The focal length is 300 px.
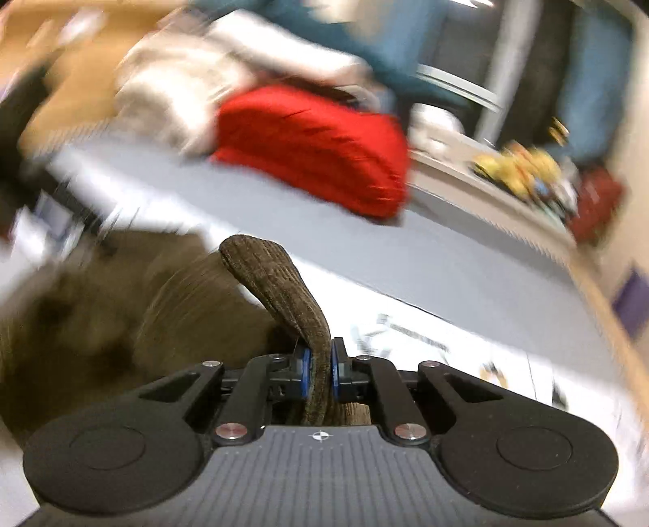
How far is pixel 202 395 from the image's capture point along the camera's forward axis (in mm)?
71

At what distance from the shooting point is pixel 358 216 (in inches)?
28.82

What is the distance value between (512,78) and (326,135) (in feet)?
5.078

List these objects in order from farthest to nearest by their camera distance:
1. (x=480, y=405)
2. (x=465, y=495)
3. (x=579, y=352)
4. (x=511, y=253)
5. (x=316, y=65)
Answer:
(x=511, y=253) > (x=316, y=65) > (x=579, y=352) > (x=480, y=405) > (x=465, y=495)

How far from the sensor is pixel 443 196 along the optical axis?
109.8cm

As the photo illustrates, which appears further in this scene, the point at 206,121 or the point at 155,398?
the point at 206,121

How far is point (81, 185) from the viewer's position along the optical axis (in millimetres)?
529

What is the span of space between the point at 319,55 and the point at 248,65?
22.5 cm

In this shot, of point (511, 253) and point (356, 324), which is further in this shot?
point (511, 253)

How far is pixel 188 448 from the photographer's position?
48mm

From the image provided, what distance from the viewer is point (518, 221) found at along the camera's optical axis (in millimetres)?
1011

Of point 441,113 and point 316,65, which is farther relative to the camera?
point 441,113

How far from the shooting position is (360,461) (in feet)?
0.161

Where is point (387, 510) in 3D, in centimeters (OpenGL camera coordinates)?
(1.0, -3.7, -3.6)

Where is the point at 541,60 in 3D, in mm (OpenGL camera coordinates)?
(1309, 1272, -1121)

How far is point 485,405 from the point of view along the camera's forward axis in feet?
0.203

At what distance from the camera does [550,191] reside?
1.013 meters

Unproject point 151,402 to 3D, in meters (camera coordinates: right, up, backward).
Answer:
(-0.042, -0.032, -0.061)

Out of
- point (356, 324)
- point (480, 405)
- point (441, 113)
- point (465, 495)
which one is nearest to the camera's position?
point (465, 495)

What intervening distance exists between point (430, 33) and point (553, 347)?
5.534 ft

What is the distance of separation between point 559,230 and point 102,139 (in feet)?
5.787

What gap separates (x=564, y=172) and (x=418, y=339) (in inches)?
53.12

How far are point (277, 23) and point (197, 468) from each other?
1.075 metres
